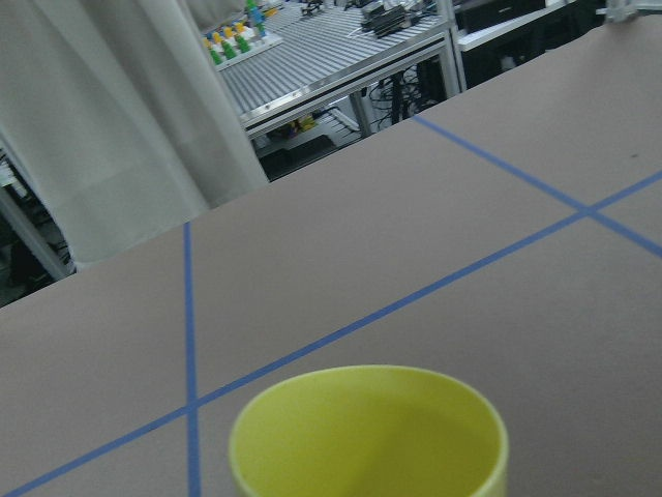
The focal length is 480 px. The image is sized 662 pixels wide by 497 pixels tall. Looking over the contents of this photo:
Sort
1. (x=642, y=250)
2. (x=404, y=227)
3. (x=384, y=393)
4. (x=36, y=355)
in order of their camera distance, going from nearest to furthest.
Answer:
1. (x=384, y=393)
2. (x=642, y=250)
3. (x=404, y=227)
4. (x=36, y=355)

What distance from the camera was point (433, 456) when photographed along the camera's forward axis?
15.9 centimetres

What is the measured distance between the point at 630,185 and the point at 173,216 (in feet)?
2.281

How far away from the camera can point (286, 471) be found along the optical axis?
149 mm

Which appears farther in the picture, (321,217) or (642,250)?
(321,217)

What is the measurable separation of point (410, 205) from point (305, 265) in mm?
143

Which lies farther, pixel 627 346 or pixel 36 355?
pixel 36 355

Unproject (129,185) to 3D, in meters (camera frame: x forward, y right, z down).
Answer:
(0.828, -0.347, -0.111)

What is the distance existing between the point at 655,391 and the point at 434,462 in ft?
0.695

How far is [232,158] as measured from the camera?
0.843m

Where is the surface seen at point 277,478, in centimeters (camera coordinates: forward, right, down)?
(14.5, -1.6, 6.9)

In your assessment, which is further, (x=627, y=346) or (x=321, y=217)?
(x=321, y=217)

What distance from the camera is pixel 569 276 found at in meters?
0.391

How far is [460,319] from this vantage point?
15.61 inches

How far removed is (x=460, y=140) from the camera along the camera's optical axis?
25.92 inches

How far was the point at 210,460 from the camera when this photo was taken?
0.374 metres

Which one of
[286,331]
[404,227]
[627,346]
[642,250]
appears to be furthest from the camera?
[404,227]

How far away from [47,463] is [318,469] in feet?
1.314

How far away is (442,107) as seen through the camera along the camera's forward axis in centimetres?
77.6

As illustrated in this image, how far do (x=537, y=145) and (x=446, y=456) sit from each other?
0.508 m

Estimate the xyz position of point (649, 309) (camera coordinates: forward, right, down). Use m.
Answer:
(0.340, 0.226, 0.042)

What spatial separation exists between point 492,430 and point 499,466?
0.014 meters

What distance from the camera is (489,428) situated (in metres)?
0.141
